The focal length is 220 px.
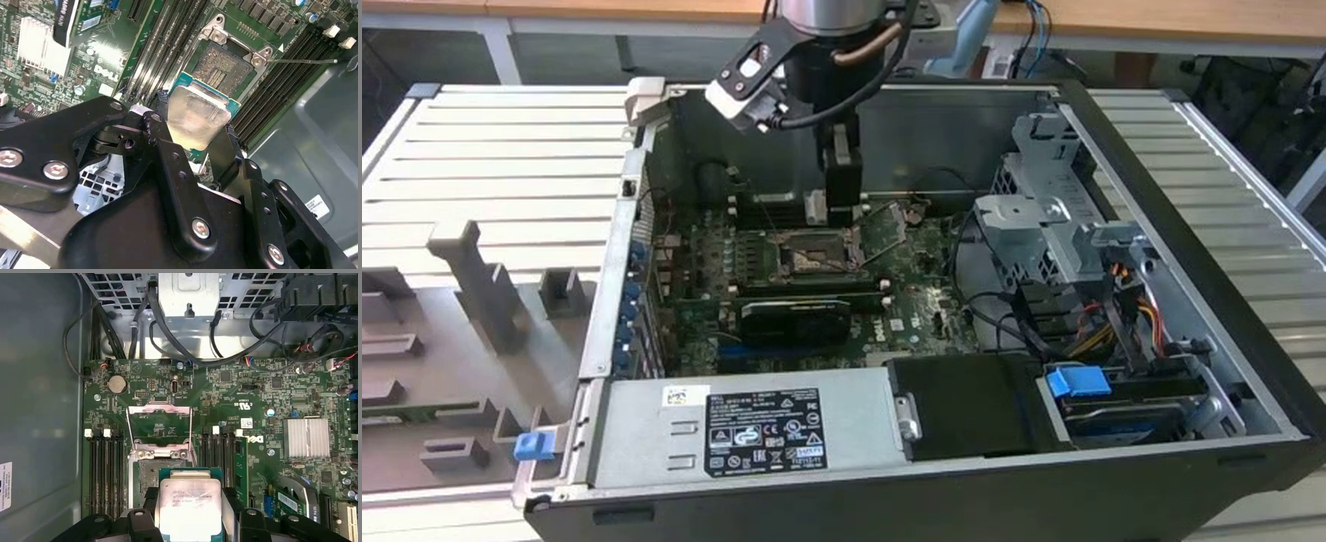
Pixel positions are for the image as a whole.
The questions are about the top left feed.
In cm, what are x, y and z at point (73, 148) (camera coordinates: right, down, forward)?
(-3.6, 0.5, 7.8)

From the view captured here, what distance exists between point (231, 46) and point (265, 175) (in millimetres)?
138

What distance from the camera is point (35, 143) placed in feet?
0.212

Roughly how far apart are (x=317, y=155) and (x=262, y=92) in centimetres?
8.1

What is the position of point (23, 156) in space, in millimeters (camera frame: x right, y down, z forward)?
(-41, 6, 59)

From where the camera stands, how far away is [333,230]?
15.4 centimetres

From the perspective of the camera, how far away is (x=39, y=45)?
0.203 meters

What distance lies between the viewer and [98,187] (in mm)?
306

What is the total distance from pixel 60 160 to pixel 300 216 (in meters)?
0.097

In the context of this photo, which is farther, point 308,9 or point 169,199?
point 308,9

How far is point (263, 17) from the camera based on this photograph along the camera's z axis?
0.622 feet

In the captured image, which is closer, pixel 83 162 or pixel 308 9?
pixel 83 162

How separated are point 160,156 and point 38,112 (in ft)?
0.765

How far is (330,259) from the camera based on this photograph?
0.260 feet

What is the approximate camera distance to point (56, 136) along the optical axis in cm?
7.1

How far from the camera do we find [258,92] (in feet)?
0.758

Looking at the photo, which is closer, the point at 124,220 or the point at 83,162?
the point at 124,220
